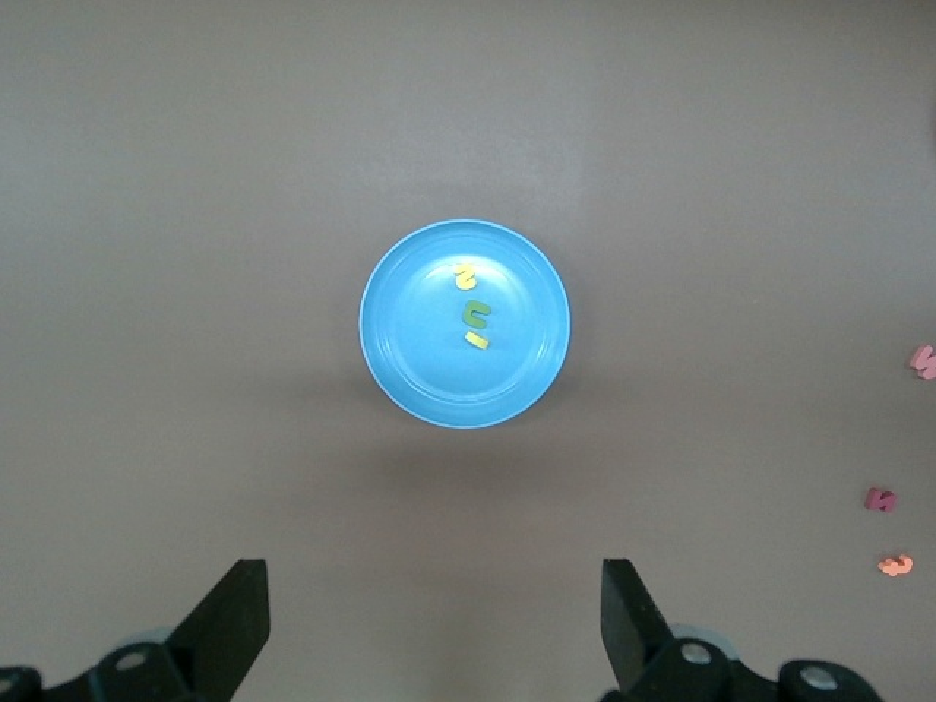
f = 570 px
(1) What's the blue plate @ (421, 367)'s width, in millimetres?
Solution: 199
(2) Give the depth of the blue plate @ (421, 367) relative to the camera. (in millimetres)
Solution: 553
